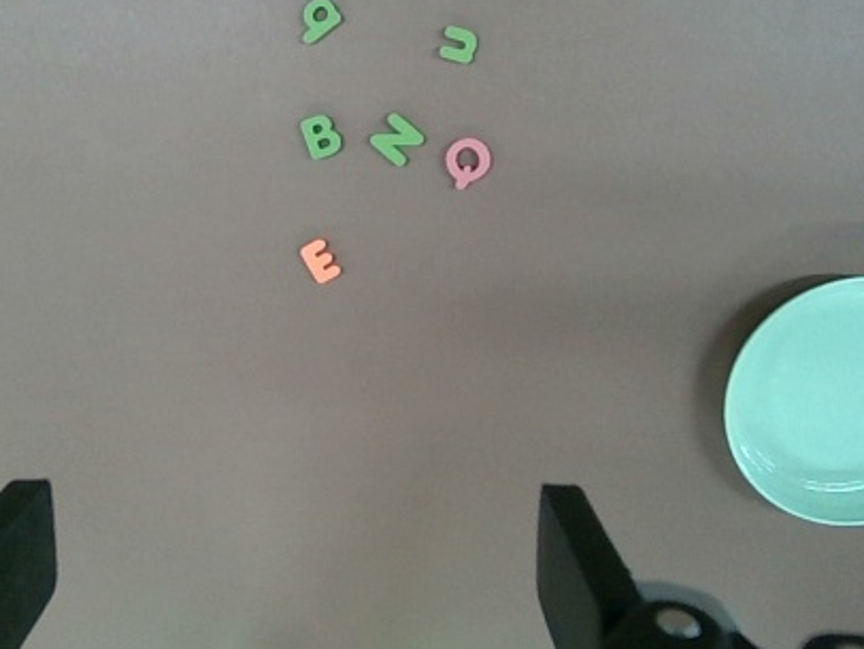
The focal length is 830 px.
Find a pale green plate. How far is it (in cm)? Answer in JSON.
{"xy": [862, 390], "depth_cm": 63.5}
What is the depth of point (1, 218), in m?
0.65
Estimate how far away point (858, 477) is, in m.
0.65
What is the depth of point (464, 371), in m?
0.66
